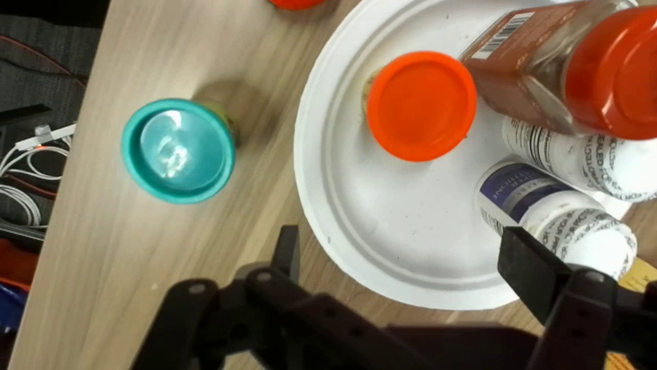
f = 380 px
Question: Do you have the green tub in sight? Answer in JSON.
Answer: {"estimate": true}

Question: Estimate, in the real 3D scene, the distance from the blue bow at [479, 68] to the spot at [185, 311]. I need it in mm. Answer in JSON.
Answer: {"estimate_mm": null}

